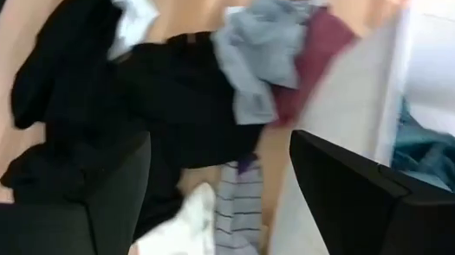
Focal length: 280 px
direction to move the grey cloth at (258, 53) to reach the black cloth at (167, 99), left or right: left
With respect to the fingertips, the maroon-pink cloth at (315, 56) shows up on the right side of the frame.
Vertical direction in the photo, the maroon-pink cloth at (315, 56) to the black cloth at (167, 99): down.
